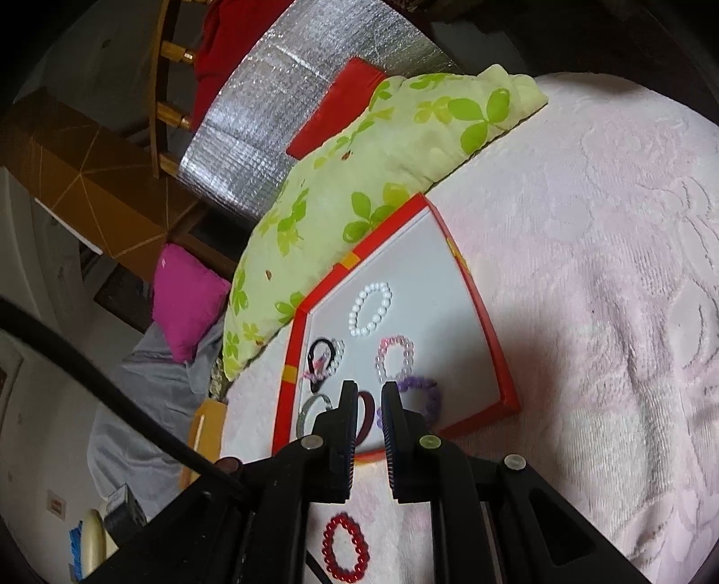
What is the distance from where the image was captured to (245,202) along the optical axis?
3.231 feet

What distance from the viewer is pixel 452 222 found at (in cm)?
28.6

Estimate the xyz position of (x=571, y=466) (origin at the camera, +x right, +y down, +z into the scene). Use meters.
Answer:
(0.111, 0.080, 0.100)

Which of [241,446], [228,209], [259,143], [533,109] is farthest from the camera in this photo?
[228,209]

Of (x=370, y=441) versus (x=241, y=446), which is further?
(x=241, y=446)

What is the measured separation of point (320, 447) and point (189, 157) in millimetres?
1198

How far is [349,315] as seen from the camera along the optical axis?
0.328 meters

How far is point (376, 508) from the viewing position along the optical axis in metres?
0.181

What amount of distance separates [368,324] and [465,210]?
0.550 feet

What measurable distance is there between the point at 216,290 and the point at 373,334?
0.750 meters

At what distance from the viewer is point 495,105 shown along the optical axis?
247mm

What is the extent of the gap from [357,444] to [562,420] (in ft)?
0.558

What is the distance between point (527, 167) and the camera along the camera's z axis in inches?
8.96

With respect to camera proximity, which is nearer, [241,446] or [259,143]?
[241,446]

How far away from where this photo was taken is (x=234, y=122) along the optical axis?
2.357ft

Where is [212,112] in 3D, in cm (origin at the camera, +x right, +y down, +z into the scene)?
(-53.8, -72.6, 66.5)

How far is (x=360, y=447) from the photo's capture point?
22.4 centimetres

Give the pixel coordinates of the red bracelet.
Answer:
[327,543]
